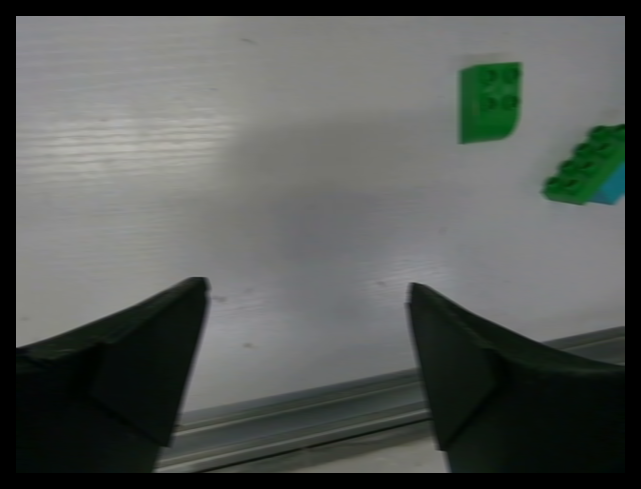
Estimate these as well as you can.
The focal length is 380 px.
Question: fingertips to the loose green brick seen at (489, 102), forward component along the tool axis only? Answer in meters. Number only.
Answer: 0.139

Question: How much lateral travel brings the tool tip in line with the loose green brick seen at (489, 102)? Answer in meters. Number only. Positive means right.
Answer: +0.112

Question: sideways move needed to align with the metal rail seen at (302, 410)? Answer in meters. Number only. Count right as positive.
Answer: -0.008

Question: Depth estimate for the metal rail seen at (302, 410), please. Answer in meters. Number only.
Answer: 0.294

